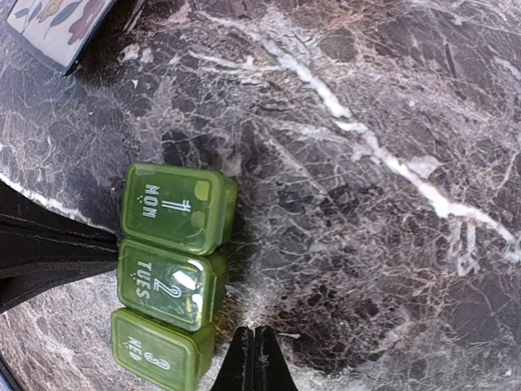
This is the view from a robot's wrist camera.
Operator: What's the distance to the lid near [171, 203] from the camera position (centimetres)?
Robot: 9.2 centimetres
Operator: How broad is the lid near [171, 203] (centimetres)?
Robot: 2.8 centimetres
